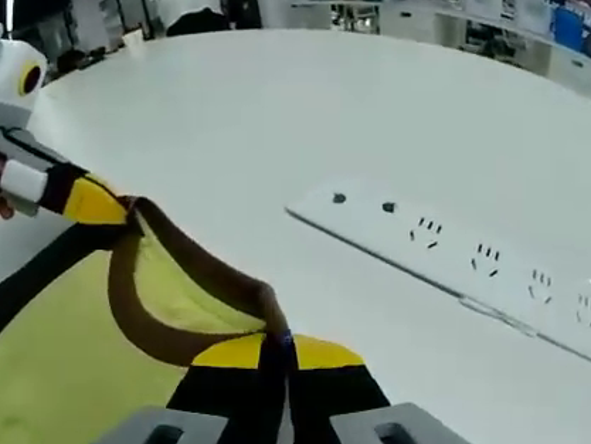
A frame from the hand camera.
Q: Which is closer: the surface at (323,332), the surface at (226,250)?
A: The surface at (323,332)
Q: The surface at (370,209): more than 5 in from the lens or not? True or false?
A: True
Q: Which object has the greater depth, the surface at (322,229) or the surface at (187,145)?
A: The surface at (187,145)
